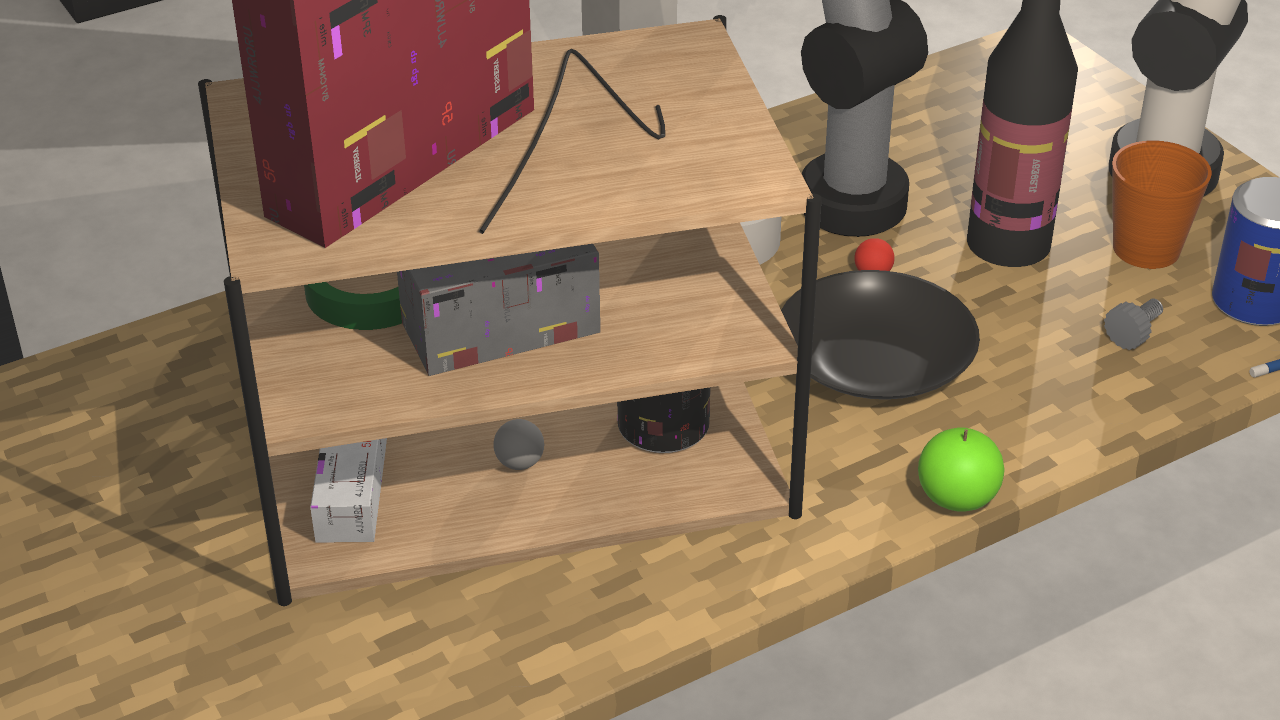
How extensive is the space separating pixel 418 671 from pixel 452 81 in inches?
16.53

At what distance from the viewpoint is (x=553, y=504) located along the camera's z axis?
158.3 cm

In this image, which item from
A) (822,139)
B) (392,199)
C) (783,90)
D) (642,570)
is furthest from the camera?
(783,90)

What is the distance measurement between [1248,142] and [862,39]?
1.55m

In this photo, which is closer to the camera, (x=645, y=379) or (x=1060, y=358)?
(x=645, y=379)

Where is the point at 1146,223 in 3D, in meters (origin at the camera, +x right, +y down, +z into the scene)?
(0.443, -0.119, 1.793)

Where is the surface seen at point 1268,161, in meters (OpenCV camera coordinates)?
(0.943, -0.298, 3.078)

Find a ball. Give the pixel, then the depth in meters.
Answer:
(518, 444), 1.587 meters

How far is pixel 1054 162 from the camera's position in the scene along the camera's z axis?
177.2cm

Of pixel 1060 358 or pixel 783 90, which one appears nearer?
pixel 1060 358

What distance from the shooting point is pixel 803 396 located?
1.51 m

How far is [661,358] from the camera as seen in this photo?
1494 mm

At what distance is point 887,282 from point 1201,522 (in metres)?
0.88

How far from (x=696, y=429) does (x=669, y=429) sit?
26 mm

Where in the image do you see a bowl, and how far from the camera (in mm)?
[886,334], 1754 mm

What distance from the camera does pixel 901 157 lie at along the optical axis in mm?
1970

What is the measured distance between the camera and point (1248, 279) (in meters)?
1.74

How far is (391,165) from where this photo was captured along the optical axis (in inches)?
54.25

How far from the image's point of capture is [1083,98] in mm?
2049
